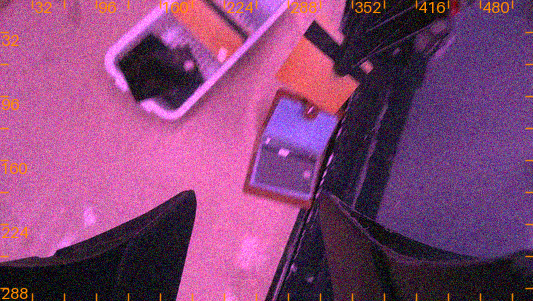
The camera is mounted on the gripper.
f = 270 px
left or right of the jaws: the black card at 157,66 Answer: left
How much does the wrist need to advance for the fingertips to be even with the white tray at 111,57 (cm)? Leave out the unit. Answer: 19.8
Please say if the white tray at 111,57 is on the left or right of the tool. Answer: left
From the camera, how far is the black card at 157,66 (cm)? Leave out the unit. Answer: 31.7
